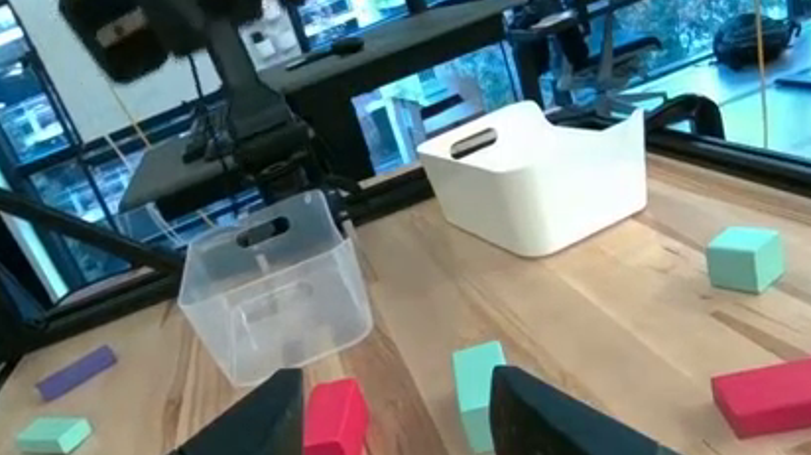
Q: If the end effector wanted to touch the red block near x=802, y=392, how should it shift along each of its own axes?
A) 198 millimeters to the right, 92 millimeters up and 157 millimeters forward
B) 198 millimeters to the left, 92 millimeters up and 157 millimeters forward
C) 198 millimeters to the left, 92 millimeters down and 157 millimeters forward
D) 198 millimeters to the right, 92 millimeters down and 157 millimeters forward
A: D) 198 millimeters to the right, 92 millimeters down and 157 millimeters forward
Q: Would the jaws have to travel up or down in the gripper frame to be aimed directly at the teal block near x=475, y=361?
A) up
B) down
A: B) down
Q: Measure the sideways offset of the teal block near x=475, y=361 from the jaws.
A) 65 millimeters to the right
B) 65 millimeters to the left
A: A) 65 millimeters to the right
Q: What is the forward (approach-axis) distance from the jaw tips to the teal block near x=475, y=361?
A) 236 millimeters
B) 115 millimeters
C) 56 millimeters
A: A) 236 millimeters
